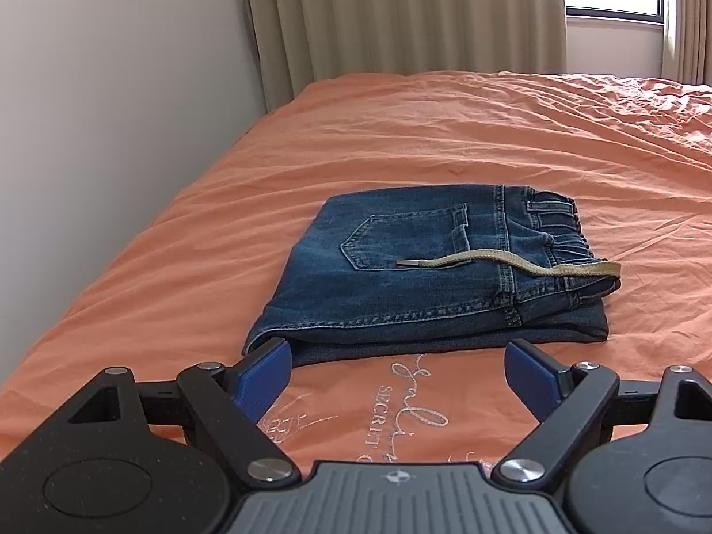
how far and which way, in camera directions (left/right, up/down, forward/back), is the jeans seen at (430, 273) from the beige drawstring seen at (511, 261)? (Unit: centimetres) left: 7.3 cm, then down: 1.0 cm, then forward: 0.9 cm
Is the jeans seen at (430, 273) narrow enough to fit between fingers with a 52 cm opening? yes
